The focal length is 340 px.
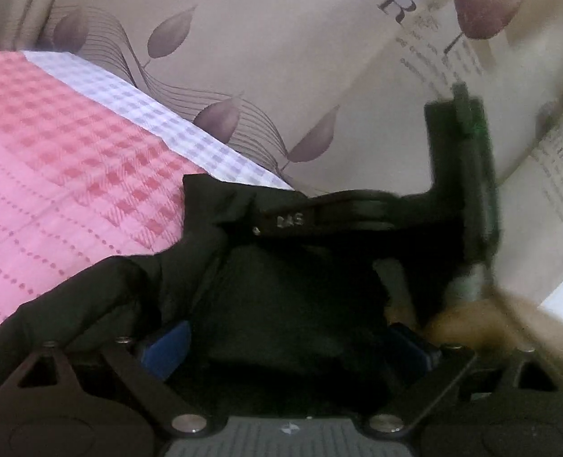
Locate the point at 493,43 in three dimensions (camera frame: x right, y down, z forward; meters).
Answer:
(0.254, -0.230, 0.307)

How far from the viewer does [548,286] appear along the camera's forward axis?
0.46 metres

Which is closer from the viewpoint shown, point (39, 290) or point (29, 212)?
point (39, 290)

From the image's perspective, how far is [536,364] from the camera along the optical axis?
0.07m

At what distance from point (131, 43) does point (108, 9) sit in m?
0.07

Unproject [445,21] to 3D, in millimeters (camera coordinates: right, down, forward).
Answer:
(180, -234, 294)

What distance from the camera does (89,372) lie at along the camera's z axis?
78 mm

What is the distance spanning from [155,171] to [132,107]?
14.6 cm

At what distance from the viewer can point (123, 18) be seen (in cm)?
38.9

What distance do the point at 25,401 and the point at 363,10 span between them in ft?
1.55

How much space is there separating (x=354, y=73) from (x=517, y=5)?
242 millimetres

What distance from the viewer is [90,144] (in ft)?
0.84

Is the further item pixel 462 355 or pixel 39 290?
pixel 39 290

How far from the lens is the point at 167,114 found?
1.369 feet

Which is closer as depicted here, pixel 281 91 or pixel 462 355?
pixel 462 355

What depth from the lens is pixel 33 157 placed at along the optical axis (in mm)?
193

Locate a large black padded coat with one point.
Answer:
(283, 297)

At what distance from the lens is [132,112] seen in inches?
14.19
